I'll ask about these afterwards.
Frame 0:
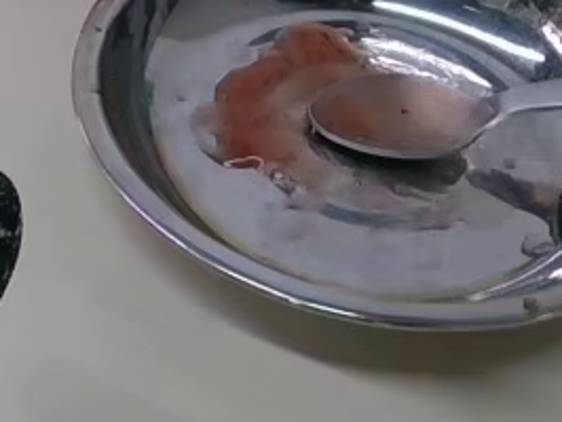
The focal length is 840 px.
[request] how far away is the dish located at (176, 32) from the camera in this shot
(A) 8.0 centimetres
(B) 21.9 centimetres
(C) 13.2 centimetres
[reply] (B) 21.9 centimetres
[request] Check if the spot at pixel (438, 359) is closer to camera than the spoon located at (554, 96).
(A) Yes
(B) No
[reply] (A) Yes
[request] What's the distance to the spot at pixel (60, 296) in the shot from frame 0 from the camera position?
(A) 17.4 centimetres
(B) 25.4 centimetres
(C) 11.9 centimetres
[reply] (A) 17.4 centimetres
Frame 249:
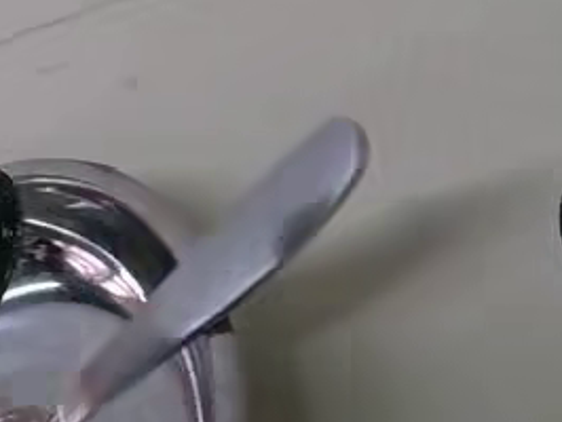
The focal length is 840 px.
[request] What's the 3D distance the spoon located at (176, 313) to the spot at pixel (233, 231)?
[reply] 1.7 centimetres
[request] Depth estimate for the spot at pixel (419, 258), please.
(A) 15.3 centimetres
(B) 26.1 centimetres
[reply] (A) 15.3 centimetres
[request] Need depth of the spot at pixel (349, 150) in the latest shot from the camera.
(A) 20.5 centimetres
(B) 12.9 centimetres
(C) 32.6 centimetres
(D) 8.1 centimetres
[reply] (B) 12.9 centimetres
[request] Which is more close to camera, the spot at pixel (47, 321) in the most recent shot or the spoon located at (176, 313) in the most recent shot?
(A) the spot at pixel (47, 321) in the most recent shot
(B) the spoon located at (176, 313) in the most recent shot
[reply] (B) the spoon located at (176, 313) in the most recent shot
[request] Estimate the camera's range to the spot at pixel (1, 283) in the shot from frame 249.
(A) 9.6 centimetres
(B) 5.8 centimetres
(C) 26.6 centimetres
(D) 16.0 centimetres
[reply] (A) 9.6 centimetres
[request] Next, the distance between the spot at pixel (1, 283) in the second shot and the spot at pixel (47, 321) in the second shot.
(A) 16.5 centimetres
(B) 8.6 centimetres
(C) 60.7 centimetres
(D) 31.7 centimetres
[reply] (B) 8.6 centimetres
